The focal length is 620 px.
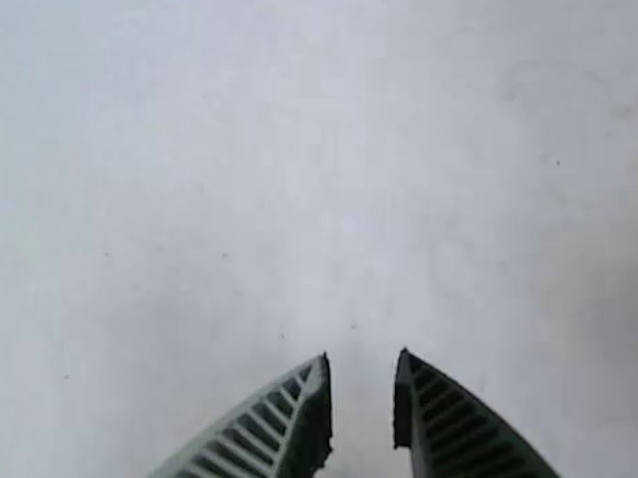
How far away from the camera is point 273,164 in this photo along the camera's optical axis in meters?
0.226

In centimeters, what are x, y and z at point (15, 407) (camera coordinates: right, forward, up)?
(-10.8, 22.7, -6.0)

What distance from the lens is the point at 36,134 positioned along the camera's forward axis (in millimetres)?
262

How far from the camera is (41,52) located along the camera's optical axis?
27.4 centimetres

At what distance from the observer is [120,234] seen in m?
0.236

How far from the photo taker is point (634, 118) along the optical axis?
19.0cm

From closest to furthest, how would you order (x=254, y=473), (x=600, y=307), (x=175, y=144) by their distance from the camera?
(x=254, y=473), (x=600, y=307), (x=175, y=144)

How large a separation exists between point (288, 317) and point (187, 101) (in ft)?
0.318

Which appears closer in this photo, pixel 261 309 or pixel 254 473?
pixel 254 473

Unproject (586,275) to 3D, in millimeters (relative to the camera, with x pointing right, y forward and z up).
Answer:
(78, 179, -11)

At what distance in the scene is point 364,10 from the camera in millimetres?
235

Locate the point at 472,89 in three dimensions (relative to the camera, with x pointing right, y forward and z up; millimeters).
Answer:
(53, 213, 52)

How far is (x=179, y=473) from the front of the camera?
9.8cm

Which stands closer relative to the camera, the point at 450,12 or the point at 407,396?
the point at 407,396

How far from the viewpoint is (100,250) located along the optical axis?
0.237 meters

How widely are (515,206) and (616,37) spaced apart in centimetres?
6.7

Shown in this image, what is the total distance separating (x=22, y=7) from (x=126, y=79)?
7.3 cm

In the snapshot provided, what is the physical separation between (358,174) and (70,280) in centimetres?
11.5

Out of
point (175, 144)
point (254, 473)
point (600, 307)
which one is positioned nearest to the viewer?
point (254, 473)

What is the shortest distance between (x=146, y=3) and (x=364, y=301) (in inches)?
6.30

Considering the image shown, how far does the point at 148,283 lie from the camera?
0.227m

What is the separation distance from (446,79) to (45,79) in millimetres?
168
